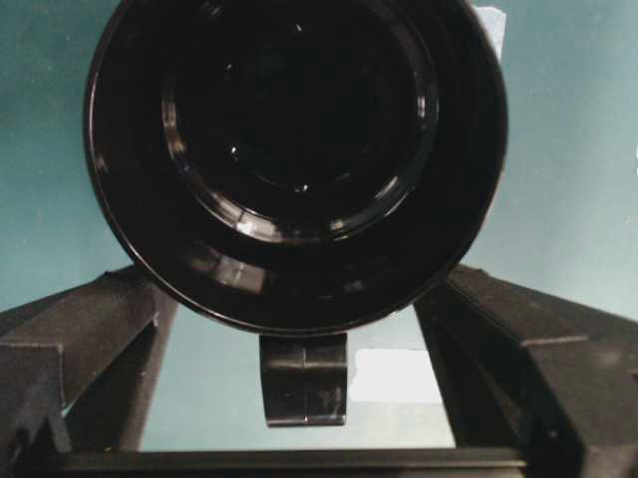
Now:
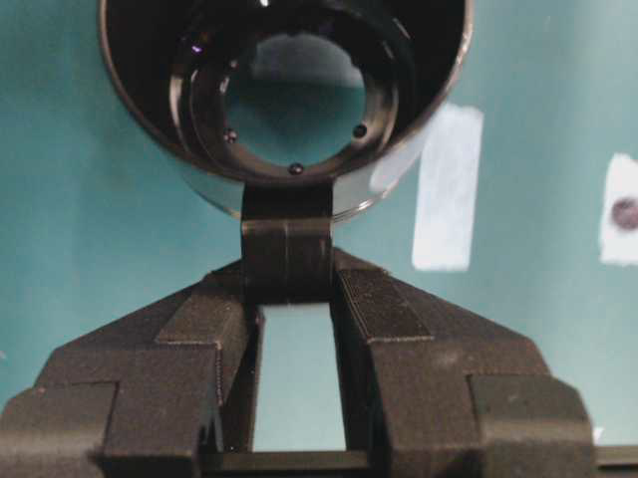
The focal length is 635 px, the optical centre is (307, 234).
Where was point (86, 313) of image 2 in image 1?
[63, 267]
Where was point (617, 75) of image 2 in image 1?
out of view
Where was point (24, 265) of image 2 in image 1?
out of view
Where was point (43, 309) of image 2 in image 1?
[16, 264]
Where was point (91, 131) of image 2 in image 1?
[41, 64]
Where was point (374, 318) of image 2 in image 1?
on the gripper
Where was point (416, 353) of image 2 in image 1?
on the gripper
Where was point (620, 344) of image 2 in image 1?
out of view
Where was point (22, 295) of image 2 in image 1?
out of view
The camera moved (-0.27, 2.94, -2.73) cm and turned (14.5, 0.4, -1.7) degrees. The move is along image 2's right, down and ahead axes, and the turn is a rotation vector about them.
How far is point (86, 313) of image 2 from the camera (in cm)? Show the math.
In image 1: (63, 267)
Lens distortion: small
Corrected for the turn = (63, 267) rotated by (-14.5, -0.4, 1.7) degrees = (43, 426)
Disparity in y = 426 - 313 = 113 px
Pixels from centre = 426 - 234 = 192 px
Depth = (focal length * move down - pixels from centre * move ahead) / disparity = (635 * 2.94 - 192 * (-2.73)) / 113 = (1866.9 - (-524.16)) / 113 = 2391.06 / 113 = 21.2 cm
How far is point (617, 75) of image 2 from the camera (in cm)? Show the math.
In image 1: out of view, so can't triangulate
Depth ~ 19.7 cm
